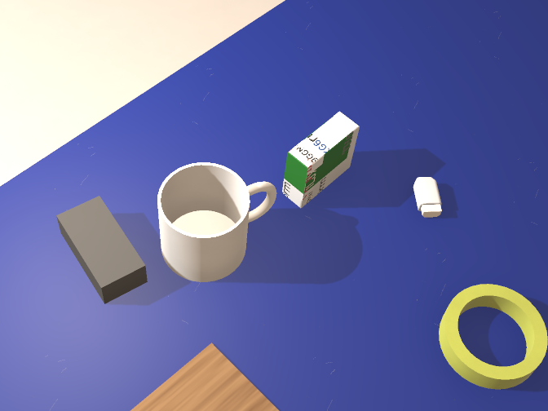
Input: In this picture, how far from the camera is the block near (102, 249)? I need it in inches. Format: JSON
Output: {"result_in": 31.8}
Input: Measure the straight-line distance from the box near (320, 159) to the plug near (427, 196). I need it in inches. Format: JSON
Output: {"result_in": 5.3}
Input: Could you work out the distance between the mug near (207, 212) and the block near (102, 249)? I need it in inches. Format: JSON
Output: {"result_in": 4.8}
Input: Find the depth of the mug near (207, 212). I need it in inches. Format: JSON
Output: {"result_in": 34.4}
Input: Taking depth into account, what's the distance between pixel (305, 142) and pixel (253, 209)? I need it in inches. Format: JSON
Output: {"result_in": 3.5}
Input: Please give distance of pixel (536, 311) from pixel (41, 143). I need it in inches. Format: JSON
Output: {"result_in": 46.5}
